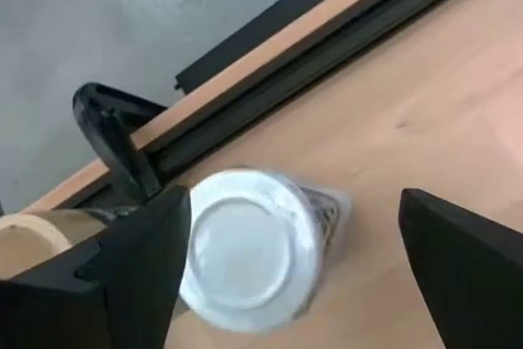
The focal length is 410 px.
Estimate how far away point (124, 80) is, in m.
1.267
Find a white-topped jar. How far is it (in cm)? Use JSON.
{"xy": [247, 246], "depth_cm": 11.5}
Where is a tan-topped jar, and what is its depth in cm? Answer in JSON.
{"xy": [9, 245], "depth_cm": 13.6}
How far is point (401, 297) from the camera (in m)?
0.200
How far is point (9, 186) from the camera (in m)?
1.371
